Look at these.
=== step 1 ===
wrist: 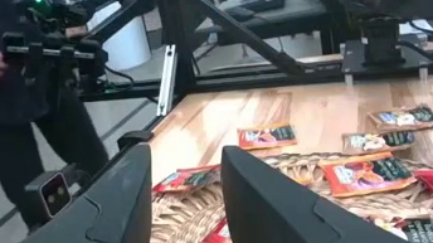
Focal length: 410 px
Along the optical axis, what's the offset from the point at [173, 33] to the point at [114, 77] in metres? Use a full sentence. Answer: The distance from the camera to the point at [114, 77] minus the distance to the point at [173, 33] comes out to 0.157m.
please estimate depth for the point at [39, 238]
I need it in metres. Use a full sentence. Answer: The distance from the camera to the point at [39, 238] comes out to 0.058m.
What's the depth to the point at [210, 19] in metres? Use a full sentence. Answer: The z-distance from the camera to the point at [210, 19] is 0.761m.
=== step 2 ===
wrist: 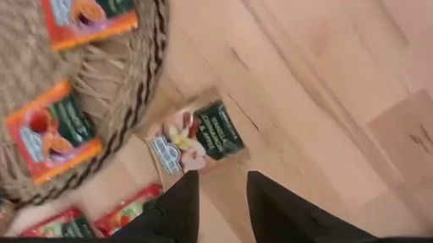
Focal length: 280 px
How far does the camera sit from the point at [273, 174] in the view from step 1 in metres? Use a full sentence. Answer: The depth of the point at [273, 174] in the view from step 1 is 0.091m.
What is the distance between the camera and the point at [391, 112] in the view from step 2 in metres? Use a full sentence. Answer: The camera depth at the point at [391, 112] in the view from step 2 is 0.202m.
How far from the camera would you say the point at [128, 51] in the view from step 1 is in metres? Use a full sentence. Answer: The point at [128, 51] in the view from step 1 has a depth from the camera of 3.269m.
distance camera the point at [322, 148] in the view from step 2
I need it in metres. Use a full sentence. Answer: The distance from the camera to the point at [322, 148] in the view from step 2 is 0.209m.
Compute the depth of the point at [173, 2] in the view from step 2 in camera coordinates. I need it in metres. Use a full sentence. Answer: Looking through the camera, the point at [173, 2] in the view from step 2 is about 0.205m away.
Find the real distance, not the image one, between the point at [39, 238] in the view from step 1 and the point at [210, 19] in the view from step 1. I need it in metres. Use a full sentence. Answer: The segment joining the point at [39, 238] in the view from step 1 and the point at [210, 19] in the view from step 1 has a length of 0.733m.
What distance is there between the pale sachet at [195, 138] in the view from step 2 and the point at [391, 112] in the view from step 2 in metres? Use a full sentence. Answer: Measured in 3D, the distance from the pale sachet at [195, 138] in the view from step 2 to the point at [391, 112] in the view from step 2 is 0.141m.
